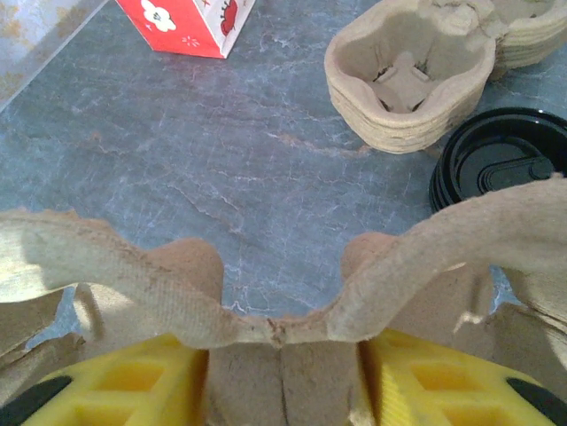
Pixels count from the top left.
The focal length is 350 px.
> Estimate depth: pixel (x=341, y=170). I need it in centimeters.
31.6
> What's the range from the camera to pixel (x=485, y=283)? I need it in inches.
3.6
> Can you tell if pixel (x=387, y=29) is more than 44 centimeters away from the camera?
no
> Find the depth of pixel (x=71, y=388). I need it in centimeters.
6.0
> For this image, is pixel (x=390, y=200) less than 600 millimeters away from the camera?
yes
